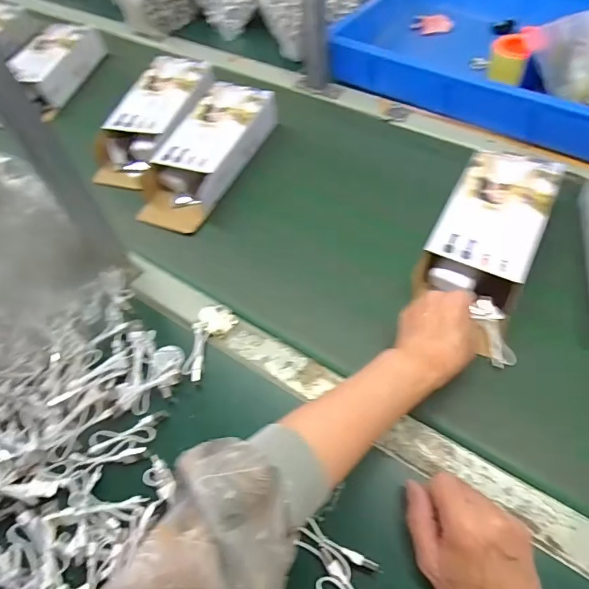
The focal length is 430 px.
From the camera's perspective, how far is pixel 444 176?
0.662 metres

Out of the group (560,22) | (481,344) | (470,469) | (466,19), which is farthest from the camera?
(466,19)

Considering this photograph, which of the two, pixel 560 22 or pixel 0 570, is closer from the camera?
pixel 0 570

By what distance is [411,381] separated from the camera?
343 millimetres

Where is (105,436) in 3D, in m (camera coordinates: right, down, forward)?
(-0.187, 0.141, 0.422)

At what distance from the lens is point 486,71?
677mm

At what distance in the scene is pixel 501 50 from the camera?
25.10 inches

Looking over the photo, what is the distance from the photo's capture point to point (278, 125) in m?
0.658

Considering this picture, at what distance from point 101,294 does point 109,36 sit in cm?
55.5

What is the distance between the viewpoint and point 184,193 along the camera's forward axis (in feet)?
1.977

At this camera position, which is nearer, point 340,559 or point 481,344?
point 340,559

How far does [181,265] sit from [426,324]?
1.095 ft

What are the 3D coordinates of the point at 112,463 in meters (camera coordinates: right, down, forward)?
(-0.173, 0.161, 0.404)

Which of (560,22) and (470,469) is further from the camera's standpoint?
(560,22)

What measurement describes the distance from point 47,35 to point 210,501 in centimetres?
96.5

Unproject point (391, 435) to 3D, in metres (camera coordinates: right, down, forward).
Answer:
(0.091, 0.133, 0.404)

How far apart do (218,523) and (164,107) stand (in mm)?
601

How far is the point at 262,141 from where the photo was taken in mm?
643

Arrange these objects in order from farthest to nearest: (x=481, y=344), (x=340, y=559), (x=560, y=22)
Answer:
1. (x=560, y=22)
2. (x=481, y=344)
3. (x=340, y=559)

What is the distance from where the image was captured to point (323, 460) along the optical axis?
0.283 m

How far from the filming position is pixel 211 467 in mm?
258

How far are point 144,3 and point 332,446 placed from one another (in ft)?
2.962

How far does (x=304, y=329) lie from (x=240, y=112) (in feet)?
1.110
